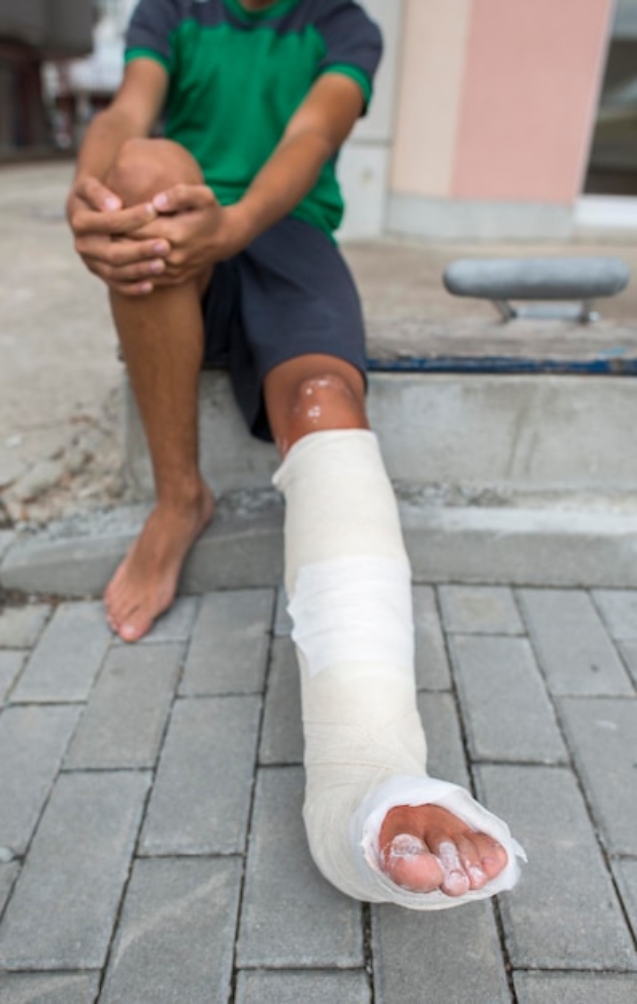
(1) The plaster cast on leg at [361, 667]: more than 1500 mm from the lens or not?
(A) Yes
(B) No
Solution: (B) No
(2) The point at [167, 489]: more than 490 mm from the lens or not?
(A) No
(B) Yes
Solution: (B) Yes
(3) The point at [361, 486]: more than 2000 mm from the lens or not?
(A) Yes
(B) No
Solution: (B) No
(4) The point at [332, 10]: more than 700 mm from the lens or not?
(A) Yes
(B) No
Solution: (A) Yes
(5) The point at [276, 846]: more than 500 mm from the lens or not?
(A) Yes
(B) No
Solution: (A) Yes
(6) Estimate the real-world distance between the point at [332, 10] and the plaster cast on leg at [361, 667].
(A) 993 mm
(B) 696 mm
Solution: (B) 696 mm
